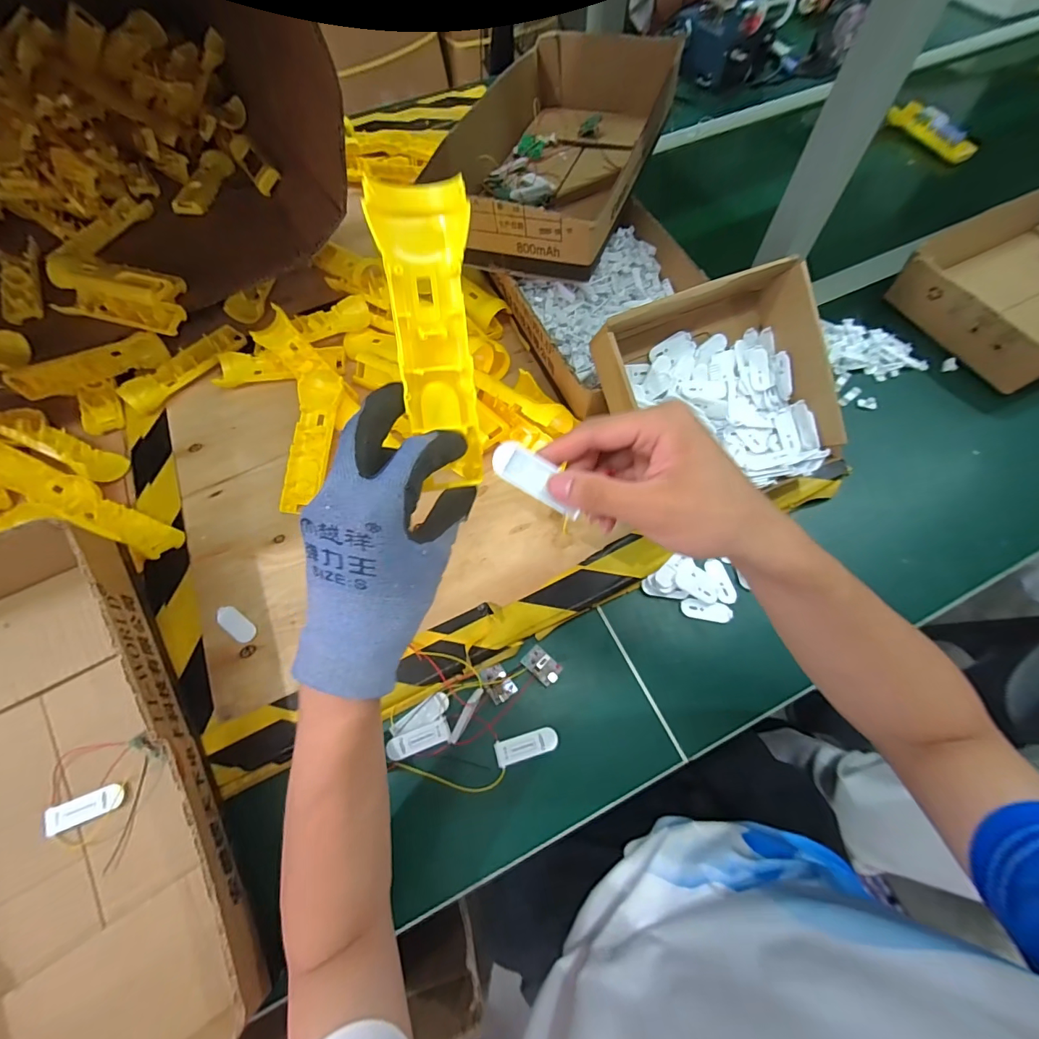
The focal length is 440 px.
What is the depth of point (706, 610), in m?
0.453
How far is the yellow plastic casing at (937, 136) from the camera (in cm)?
81.4
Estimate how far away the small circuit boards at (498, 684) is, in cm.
42.7
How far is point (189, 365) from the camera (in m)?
0.576
